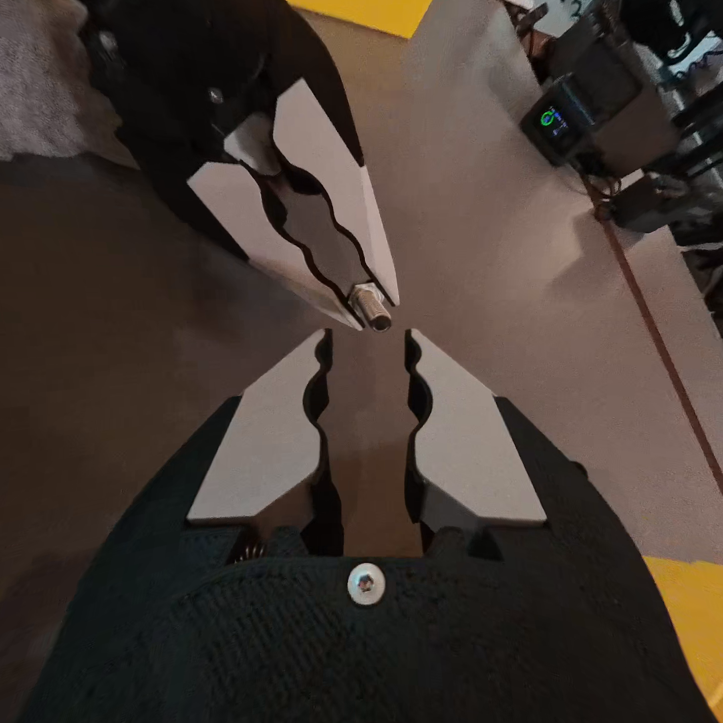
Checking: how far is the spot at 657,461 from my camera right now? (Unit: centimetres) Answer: 32.3 cm
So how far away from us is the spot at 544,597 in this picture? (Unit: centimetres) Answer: 4.8 cm
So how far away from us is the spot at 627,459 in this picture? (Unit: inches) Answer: 12.1 in
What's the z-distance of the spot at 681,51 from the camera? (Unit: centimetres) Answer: 164.3 cm
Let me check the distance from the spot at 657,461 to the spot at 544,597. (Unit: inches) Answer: 15.5 in
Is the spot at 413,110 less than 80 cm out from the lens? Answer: Yes
